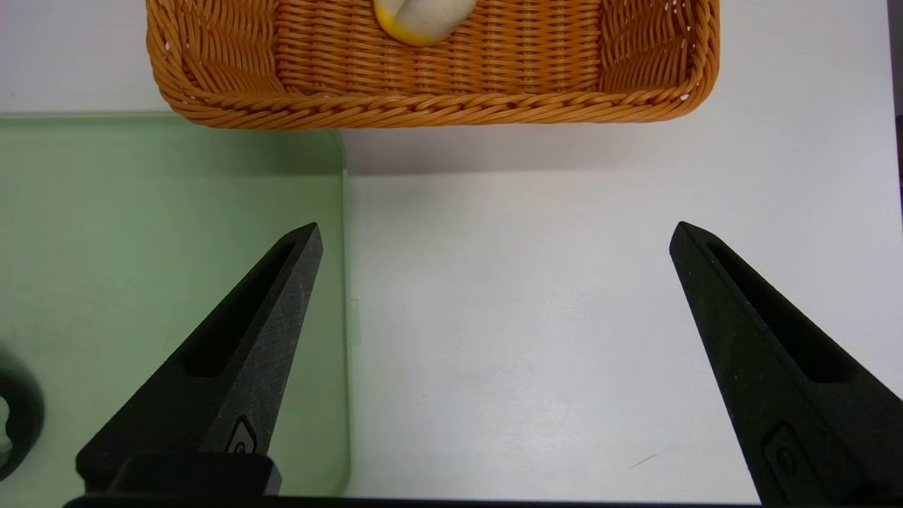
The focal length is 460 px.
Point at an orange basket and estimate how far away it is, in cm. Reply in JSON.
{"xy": [268, 64], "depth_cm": 29.6}
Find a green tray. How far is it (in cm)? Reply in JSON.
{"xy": [152, 200], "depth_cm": 30.8}
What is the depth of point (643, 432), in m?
0.319
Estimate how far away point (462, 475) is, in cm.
31.1
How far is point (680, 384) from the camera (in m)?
0.323
